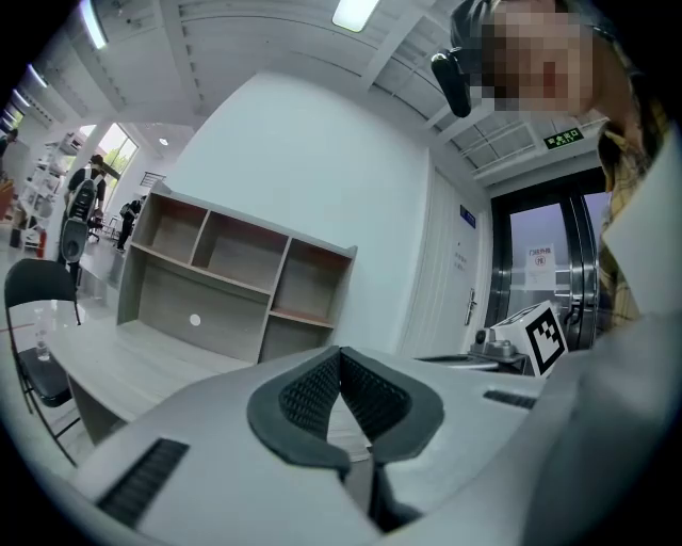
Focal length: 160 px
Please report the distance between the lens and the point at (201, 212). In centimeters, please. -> 50.6 cm.
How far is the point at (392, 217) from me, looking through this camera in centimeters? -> 87.3 cm.
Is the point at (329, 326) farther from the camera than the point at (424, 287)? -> No.
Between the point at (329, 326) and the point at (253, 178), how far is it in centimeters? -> 72.5 cm.
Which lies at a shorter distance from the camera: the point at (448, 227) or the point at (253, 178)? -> The point at (253, 178).
